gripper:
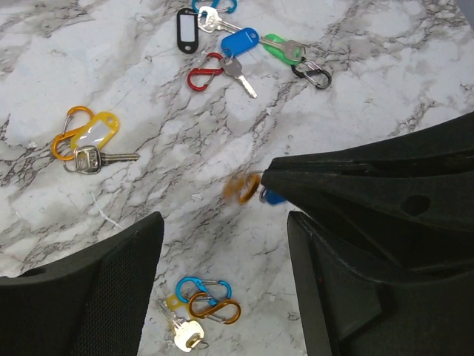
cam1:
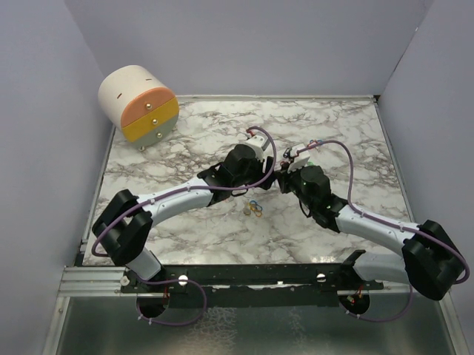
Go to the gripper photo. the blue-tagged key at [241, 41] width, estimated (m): 0.02
